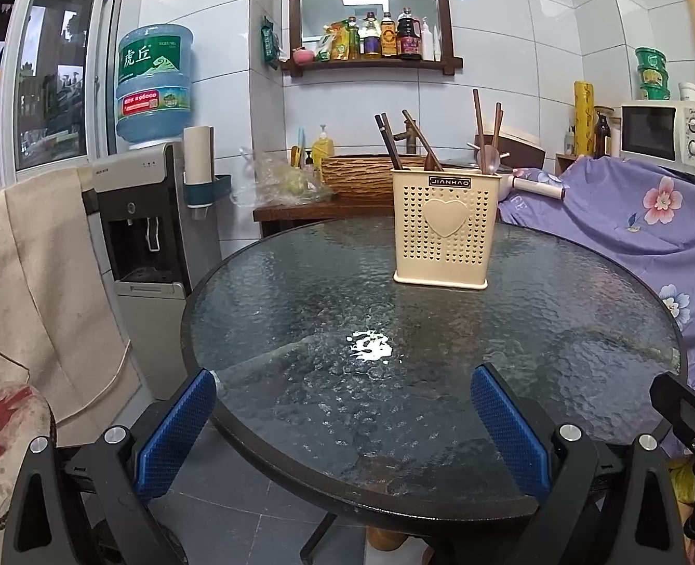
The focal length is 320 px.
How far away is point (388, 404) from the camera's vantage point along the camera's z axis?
0.242 metres

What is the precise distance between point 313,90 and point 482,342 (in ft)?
4.279

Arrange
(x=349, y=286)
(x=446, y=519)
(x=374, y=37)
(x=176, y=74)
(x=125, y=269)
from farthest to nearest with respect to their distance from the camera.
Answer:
1. (x=374, y=37)
2. (x=125, y=269)
3. (x=176, y=74)
4. (x=349, y=286)
5. (x=446, y=519)

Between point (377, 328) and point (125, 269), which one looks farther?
point (125, 269)

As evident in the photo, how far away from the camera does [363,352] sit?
1.007 feet

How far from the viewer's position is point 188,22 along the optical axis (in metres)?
0.750

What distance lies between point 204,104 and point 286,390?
1.041 m

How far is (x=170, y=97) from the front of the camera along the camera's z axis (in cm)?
72.2

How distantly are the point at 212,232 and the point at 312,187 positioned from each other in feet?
1.257

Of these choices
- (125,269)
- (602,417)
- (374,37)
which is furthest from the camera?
(374,37)

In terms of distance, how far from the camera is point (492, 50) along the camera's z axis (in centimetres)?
104.6

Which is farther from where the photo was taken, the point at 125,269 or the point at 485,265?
the point at 125,269

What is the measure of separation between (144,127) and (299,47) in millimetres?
782

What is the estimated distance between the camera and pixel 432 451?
0.637 feet

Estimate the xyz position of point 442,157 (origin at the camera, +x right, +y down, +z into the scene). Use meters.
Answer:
(0.420, -0.550, 1.289)

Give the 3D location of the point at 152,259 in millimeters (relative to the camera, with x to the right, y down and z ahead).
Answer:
(-618, -70, 876)

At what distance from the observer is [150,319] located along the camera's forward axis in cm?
91.7

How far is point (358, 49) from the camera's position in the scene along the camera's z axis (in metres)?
1.059

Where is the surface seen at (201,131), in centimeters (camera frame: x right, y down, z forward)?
(-40.1, -41.3, 74.3)

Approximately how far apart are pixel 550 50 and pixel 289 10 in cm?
124.4

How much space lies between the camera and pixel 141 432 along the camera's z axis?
68mm

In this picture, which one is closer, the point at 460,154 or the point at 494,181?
the point at 494,181

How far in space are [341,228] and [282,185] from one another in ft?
1.317
